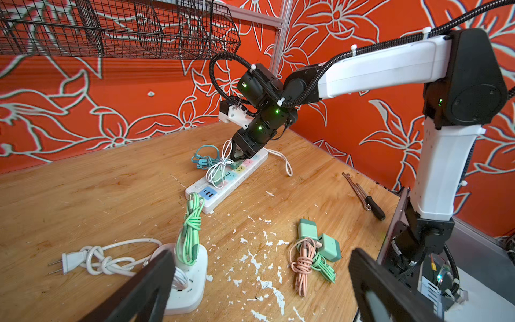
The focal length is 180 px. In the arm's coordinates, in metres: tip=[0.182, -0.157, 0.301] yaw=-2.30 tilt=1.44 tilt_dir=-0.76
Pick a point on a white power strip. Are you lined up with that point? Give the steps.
White power strip: pixel (213, 195)
Going straight down, the gripper lands: below the image
Offset right in the image ~ -0.072 m
Offset up in the image ~ 0.275 m
Image right, in the arm's axes = (cos(yaw), sin(yaw)) = (cos(-2.30), sin(-2.30)) = (-0.666, -0.746)
Image up, in the arm's axes = (-sin(yaw), cos(yaw)) = (0.746, -0.666)
Move = offset right * image right + offset up * image up = -0.072 * (-0.666, -0.746) + 0.275 * (0.746, -0.666) = (0.253, -0.129) m
Target = tip + move = (0.182, -0.157) + (0.253, -0.129) = (0.435, -0.286) m
Length of the move = sqrt(0.253**2 + (-0.129)**2) = 0.284 m
Lined up (within 0.02 m)? 0.284 >= 0.02, so no
